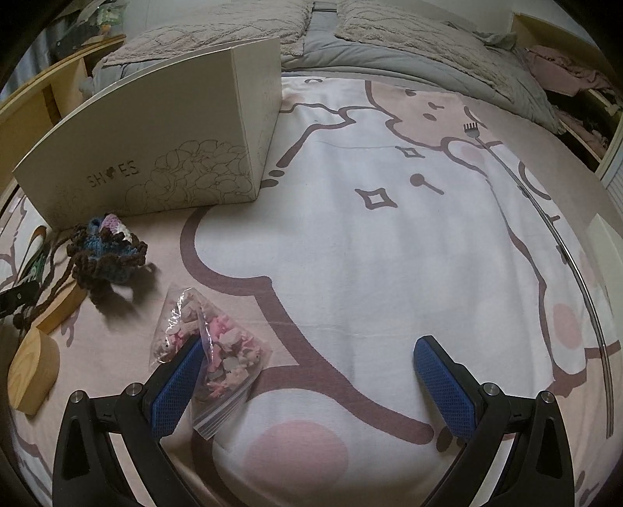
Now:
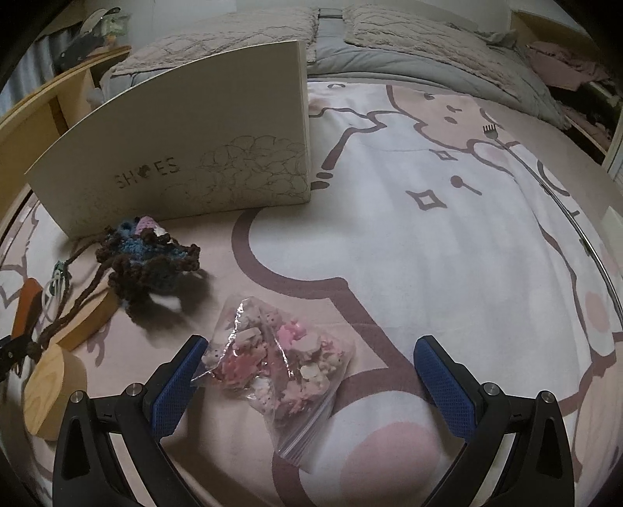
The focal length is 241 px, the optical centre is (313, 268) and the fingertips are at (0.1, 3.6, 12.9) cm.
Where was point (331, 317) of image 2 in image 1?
[253, 314]
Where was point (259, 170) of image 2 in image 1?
[206, 171]
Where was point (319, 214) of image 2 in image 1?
[260, 213]
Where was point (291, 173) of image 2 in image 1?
[235, 173]
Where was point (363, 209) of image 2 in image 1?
[303, 208]
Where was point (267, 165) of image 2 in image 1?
[213, 167]
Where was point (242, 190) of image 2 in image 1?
[193, 189]
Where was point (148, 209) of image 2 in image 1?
[115, 206]
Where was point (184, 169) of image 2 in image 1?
[143, 171]
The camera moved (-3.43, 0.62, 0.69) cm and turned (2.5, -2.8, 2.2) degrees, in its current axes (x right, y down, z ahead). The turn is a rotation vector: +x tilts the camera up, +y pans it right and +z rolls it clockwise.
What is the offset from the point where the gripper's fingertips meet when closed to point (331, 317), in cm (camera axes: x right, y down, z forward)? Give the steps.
Same point in image 1: (253, 314)
Lens distortion: small
Corrected for the turn = (253, 314) rotated by (-2.5, 2.8, -2.2) degrees = (267, 326)
Shift in x = 267 - 331 = -64 px
Pixels from centre = 267 - 313 = -46 px
Depth = (focal length × move right - pixels from centre × move ahead) / shift = (241 × (-3.43) - (-46) × 0.69) / (-64) = (-826.63 - (-31.74)) / (-64) = -794.89 / (-64) = 12.4 cm
Right of the camera = (x - centre x) × depth / focal length = (331 - 313) × 12.4 / 241 = 0.9 cm
Down from the camera = (y - centre y) × depth / focal length = (317 - 268) × 12.4 / 241 = 2.5 cm
Offset = (right, down, depth) - fingertips = (0.9, 2.5, 12.4) - (0.1, 3.6, 12.9) = (0.8, -1.1, -0.5) cm
If I closed now, would that point be between the fingertips? maybe
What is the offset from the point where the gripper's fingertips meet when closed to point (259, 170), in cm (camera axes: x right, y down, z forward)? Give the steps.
Same point in image 1: (206, 171)
Lens distortion: too large to triangulate
Depth ≈ 14.5 cm
Right of the camera ≈ -3.5 cm
Down from the camera ≈ -6.4 cm
Offset = (right, down, depth) - fingertips = (-3.5, -6.4, 14.5) - (0.1, 3.6, 12.9) = (-3.6, -10.0, 1.6) cm
If I closed now, would that point be between the fingertips? no
